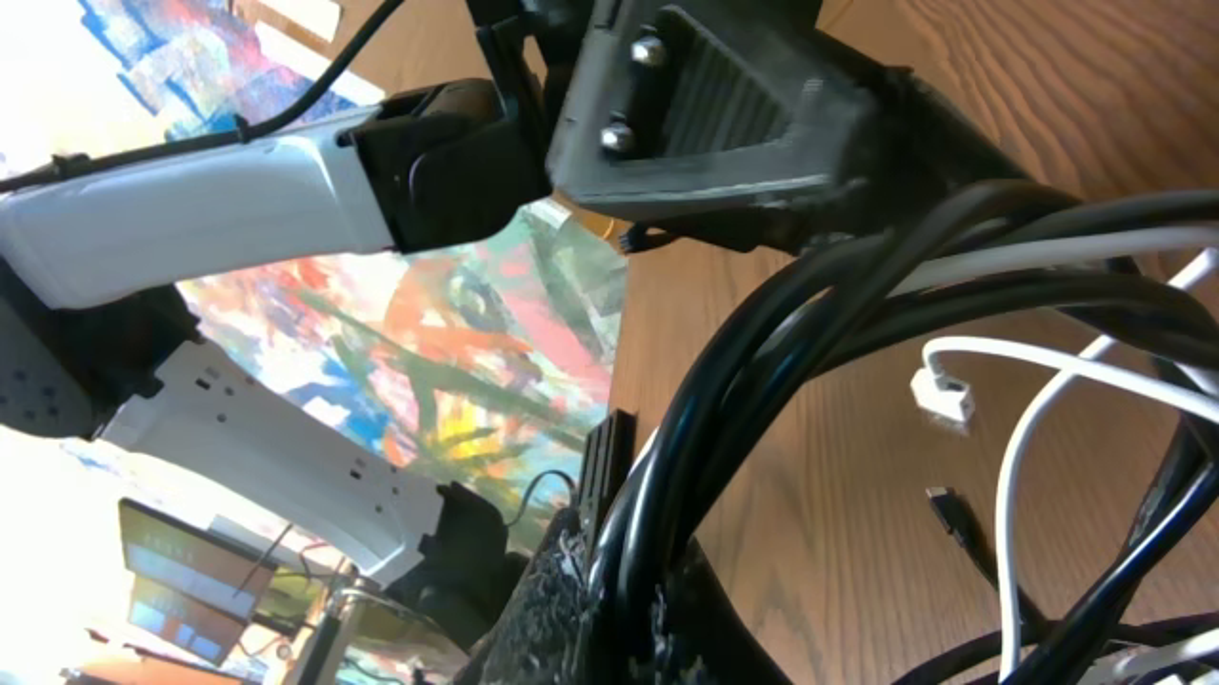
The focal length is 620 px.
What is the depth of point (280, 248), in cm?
26.5
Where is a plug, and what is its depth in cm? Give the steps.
Pixel: (941, 392)
Edge pixels: (911, 387), (973, 412)
Size in the image = sqrt((973 - 911)**2 + (412 - 387)**2) = 67 px
Physical size ~ 3.6 cm
Depth = focal length * physical size / size in the image = 620 * 3.6 / 67 = 33.3 cm
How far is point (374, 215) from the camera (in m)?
0.252
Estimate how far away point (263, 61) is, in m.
0.814
